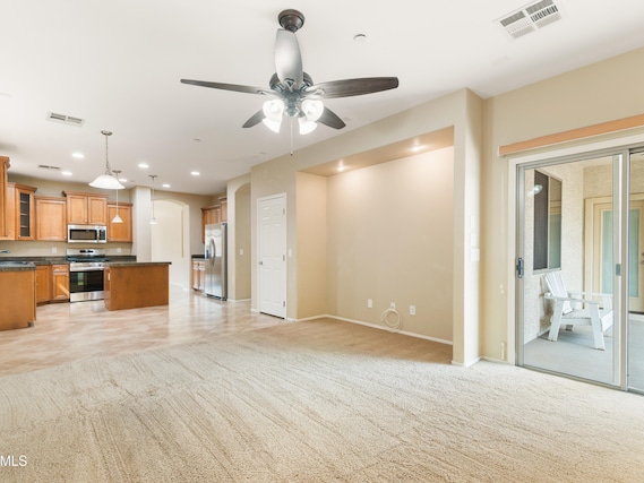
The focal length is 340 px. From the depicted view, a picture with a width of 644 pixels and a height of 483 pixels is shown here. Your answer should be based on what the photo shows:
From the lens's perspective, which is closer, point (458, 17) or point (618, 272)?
point (458, 17)

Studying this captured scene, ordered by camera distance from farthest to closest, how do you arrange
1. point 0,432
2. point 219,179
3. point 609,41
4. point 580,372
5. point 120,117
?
point 219,179, point 120,117, point 580,372, point 609,41, point 0,432

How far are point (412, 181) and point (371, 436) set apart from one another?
3375 mm

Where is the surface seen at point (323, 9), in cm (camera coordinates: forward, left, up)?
(222, 0, 151)

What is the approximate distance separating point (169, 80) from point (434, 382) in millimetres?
3659

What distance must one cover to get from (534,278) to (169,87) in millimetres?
4109

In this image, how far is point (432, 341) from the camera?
439 cm

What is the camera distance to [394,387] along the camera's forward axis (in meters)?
2.95

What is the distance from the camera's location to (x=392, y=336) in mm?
4615

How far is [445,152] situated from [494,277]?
1.69m

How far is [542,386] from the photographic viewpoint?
3014mm

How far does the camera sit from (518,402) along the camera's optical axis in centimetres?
271

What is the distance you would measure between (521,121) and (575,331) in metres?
2.14

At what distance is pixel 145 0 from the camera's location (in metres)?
2.08

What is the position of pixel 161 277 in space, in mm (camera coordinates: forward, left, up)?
(6759, 3269, -735)

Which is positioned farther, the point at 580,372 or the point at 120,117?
the point at 120,117

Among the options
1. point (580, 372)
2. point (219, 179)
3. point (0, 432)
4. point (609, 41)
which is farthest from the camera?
point (219, 179)

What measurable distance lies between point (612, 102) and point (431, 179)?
1.87 meters

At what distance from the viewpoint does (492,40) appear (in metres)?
2.65

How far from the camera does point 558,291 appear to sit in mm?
3504

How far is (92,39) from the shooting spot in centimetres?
246

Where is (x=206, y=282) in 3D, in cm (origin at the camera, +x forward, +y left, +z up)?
(831, 287, -101)

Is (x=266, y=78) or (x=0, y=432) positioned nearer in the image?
(x=0, y=432)
